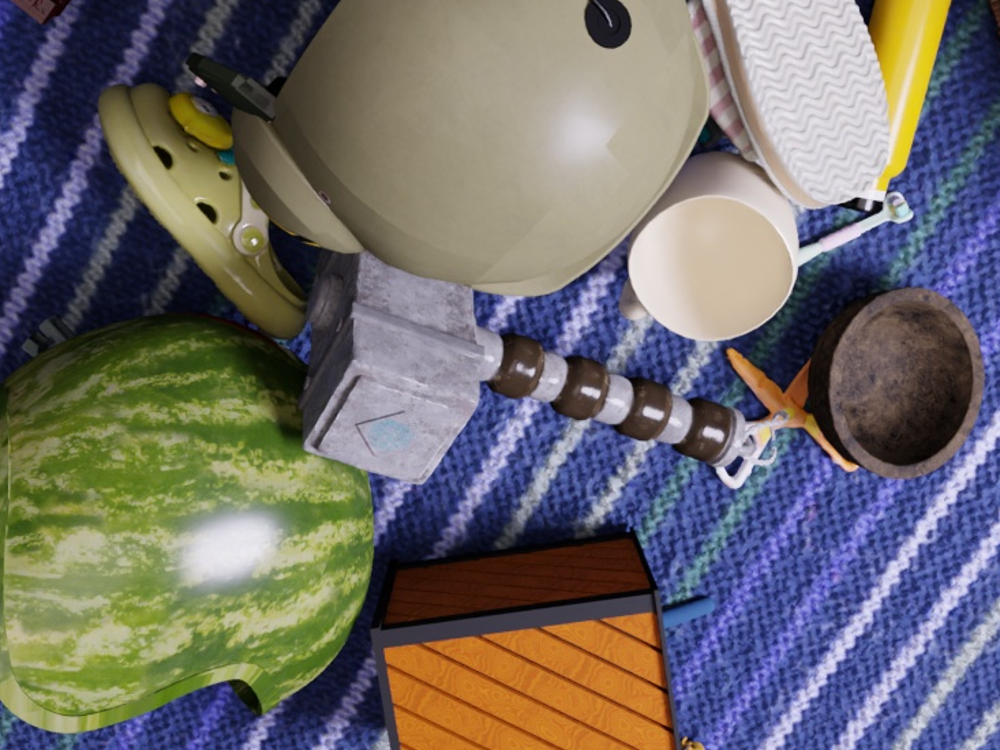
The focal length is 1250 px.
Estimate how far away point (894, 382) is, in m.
0.78
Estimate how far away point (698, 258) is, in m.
0.72
